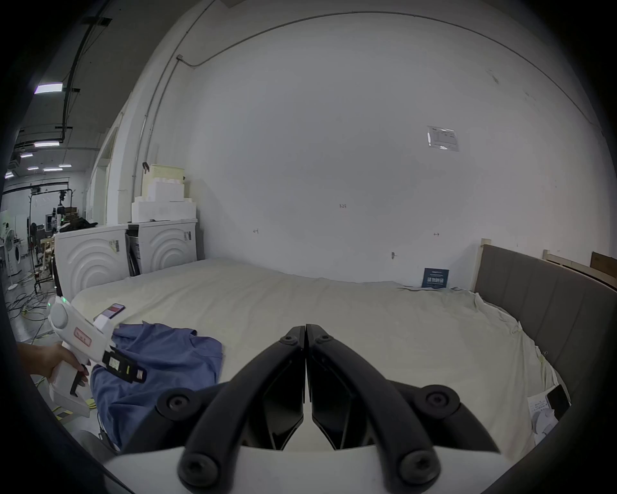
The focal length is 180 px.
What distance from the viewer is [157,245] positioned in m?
1.058

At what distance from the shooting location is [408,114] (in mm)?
879

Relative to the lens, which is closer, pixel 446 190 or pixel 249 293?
pixel 249 293

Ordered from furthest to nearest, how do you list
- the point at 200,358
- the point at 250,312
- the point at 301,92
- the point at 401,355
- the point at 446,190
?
the point at 301,92 > the point at 446,190 > the point at 250,312 > the point at 401,355 > the point at 200,358

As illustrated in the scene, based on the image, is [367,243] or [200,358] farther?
[367,243]

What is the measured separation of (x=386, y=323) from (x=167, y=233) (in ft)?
5.039

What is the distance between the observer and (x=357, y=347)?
482mm

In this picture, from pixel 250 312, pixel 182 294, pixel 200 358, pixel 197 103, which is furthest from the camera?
pixel 197 103

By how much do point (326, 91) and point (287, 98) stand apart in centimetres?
31.0

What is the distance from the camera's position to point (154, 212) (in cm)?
104.0

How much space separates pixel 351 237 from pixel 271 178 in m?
0.712

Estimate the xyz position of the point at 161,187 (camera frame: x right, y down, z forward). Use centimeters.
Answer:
(-114.4, -46.6, 107.0)

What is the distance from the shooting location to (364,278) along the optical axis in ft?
3.730

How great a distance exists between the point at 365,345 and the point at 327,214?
0.847m

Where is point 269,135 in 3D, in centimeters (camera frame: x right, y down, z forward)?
(-30.4, -85.4, 121.1)

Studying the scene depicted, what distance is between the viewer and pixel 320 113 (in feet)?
3.493

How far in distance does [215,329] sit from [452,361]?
0.747m

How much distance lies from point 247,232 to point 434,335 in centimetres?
135.1

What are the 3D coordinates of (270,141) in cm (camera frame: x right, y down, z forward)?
(-29.3, -80.3, 121.6)

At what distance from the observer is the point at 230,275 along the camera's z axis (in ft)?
3.467

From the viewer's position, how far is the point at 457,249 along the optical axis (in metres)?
0.913

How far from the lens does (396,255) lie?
1057 millimetres
